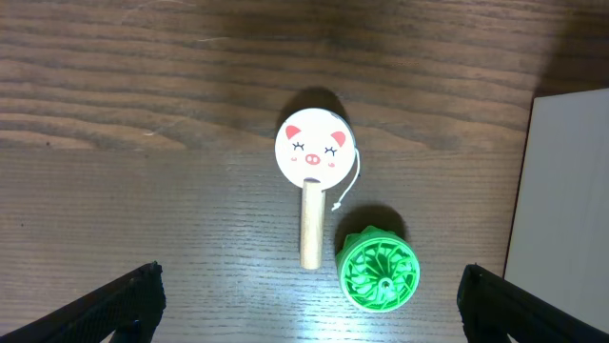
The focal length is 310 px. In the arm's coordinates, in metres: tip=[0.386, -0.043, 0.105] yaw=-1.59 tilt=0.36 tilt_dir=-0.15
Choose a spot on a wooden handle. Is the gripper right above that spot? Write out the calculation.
Wooden handle: at (314, 194)
Where the gripper would land: (297, 204)
Error right in the image ≈ 0.010 m
Error up in the image ≈ 0.010 m
Image right, in the arm's axes = (cos(yaw), sin(yaw)) = (cos(-1.59), sin(-1.59)) = (-0.019, -1.000)
Image up, in the arm's axes = (-sin(yaw), cos(yaw)) = (1.000, -0.019)
Move = error right × image right + error up × image up = 0.010 × (-0.019, -1.000) + 0.010 × (1.000, -0.019) = (0.010, -0.010) m
Target = tip + move = (0.386, -0.043) + (0.010, -0.010) = (0.396, -0.053) m
Length of the move = √(0.010² + (-0.010)²) = 0.014 m
Lined up (within 0.02 m)? 0.014 < 0.02, so yes
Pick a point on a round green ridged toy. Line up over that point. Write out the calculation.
Round green ridged toy: at (377, 262)
Where the gripper would land: (297, 204)
Error right in the image ≈ 0.049 m
Error up in the image ≈ -0.031 m
Image right, in the arm's axes = (cos(yaw), sin(yaw)) = (cos(-1.59), sin(-1.59)) = (-0.019, -1.000)
Image up, in the arm's axes = (-sin(yaw), cos(yaw)) = (1.000, -0.019)
Move = error right × image right + error up × image up = 0.049 × (-0.019, -1.000) + (-0.031) × (1.000, -0.019) = (-0.032, -0.048) m
Target = tip + move = (0.386, -0.043) + (-0.032, -0.048) = (0.354, -0.091) m
Length of the move = √((-0.032)² + (-0.048)²) = 0.058 m
Lined up to begin with (within 0.02 m)? 0.058 ≥ 0.02, so no
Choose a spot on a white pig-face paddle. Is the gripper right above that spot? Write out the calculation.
White pig-face paddle: at (316, 151)
Where the gripper would land: (297, 204)
Error right in the image ≈ 0.011 m
Error up in the image ≈ 0.037 m
Image right, in the arm's axes = (cos(yaw), sin(yaw)) = (cos(-1.59), sin(-1.59)) = (-0.019, -1.000)
Image up, in the arm's axes = (-sin(yaw), cos(yaw)) = (1.000, -0.019)
Move = error right × image right + error up × image up = 0.011 × (-0.019, -1.000) + 0.037 × (1.000, -0.019) = (0.037, -0.012) m
Target = tip + move = (0.386, -0.043) + (0.037, -0.012) = (0.423, -0.055) m
Length of the move = √(0.037² + (-0.012)²) = 0.039 m
Lined up (within 0.02 m)? 0.039 ≥ 0.02, so no
